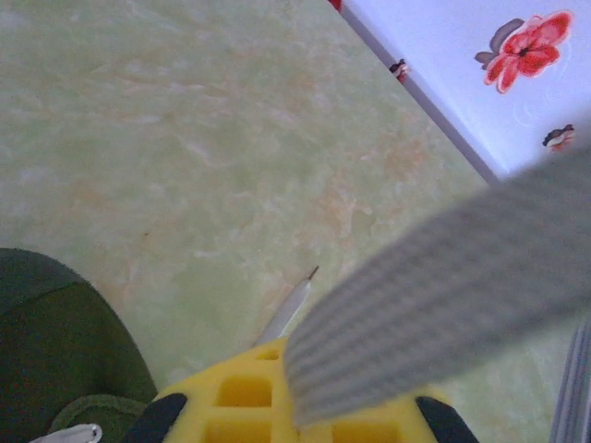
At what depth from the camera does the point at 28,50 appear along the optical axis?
0.940 feet

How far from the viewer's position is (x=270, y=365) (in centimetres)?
7.4

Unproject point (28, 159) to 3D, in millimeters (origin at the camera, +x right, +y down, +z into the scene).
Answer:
(-184, -43, 246)

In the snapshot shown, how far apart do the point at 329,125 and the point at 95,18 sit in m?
0.258

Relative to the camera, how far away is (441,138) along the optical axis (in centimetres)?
55.5

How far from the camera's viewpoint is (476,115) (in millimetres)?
585

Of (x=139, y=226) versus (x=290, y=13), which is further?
(x=290, y=13)

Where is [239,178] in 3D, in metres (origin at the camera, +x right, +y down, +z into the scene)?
(-0.051, -0.039, 0.328)

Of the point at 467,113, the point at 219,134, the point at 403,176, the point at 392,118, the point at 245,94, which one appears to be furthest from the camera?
the point at 467,113

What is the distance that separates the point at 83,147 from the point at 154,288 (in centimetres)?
12.2

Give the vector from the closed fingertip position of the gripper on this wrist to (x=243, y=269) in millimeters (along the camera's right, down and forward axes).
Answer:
(-42, 8, 190)

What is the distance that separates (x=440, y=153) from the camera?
1.741ft

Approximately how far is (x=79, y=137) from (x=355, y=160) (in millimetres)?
277

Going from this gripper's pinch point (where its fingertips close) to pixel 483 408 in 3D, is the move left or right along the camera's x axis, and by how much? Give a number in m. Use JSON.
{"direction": "right", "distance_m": 0.174}

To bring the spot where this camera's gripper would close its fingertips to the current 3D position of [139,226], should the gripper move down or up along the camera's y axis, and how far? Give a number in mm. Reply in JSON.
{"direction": "up", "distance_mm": 26}

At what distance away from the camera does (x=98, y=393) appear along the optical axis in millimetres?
166

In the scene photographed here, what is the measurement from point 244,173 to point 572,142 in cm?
48.8

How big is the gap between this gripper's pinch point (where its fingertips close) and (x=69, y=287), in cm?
15.1

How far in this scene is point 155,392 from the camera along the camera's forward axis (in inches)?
7.40

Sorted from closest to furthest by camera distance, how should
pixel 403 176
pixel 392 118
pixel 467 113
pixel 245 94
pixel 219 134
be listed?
pixel 219 134 → pixel 245 94 → pixel 403 176 → pixel 392 118 → pixel 467 113

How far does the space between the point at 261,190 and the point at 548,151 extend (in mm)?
468

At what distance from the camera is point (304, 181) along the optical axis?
366 millimetres

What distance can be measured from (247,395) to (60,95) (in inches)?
11.91

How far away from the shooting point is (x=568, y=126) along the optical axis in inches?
20.24

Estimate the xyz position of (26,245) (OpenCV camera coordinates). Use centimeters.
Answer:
(-16.6, 1.5, 22.1)

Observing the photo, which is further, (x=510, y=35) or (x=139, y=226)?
(x=510, y=35)

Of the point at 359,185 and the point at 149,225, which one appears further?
the point at 359,185
